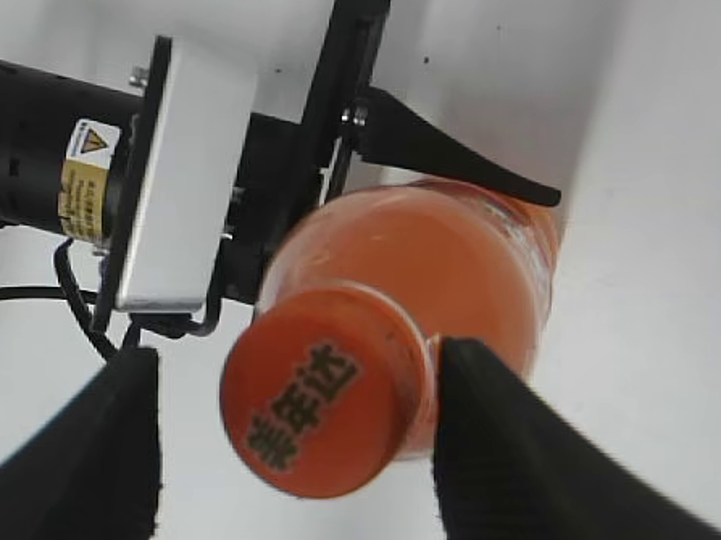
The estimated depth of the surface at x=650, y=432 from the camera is 15.2in.
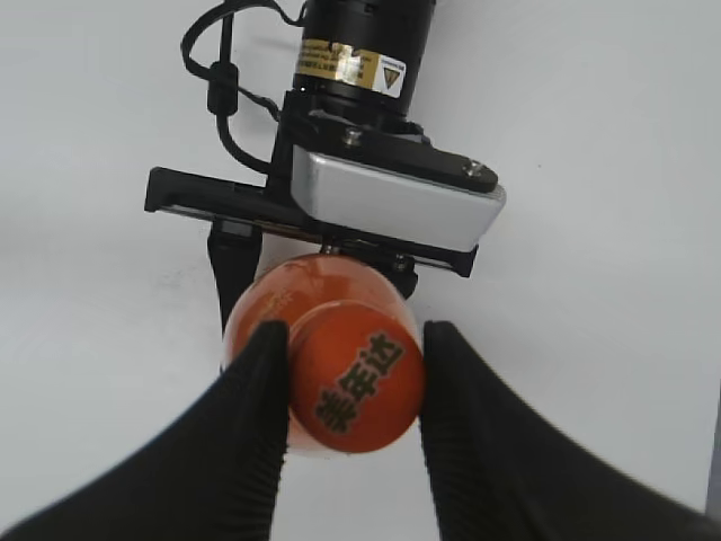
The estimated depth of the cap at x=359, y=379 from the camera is 4.3in.
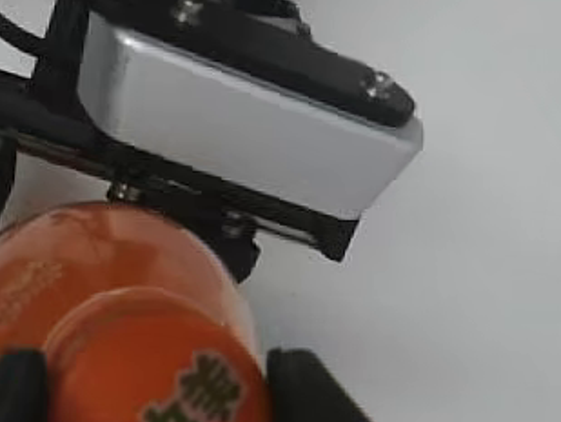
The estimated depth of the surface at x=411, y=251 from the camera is 17.7in.
